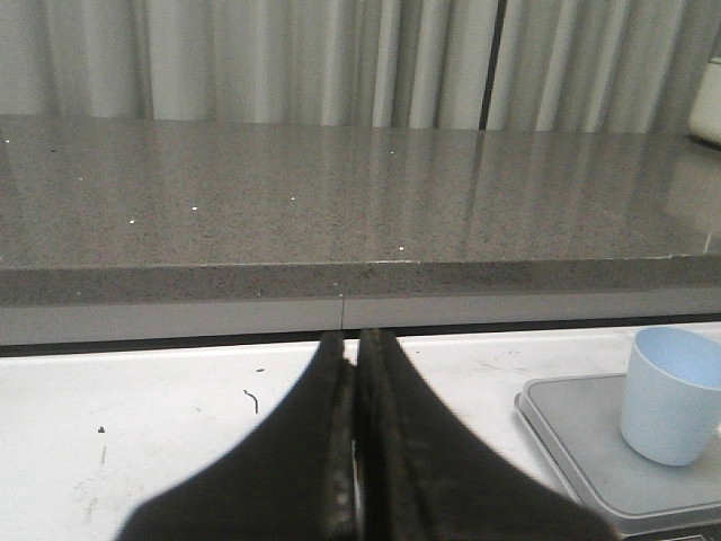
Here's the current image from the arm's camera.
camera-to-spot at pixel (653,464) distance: 16 in.
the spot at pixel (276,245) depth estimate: 23 in.
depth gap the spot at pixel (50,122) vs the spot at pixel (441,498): 38 in.
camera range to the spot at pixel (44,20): 41 in.
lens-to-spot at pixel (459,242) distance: 25 in.
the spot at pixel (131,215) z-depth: 25 in.
